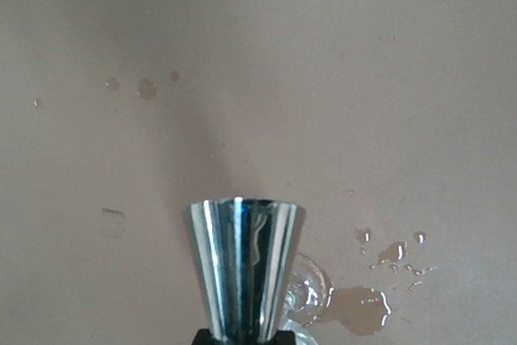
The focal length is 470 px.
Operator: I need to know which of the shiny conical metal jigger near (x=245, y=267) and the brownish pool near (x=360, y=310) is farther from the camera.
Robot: the brownish pool
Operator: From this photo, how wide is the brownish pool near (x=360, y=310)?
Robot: 4.8 cm
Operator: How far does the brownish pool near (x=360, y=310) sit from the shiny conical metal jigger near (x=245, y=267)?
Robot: 27.8 cm
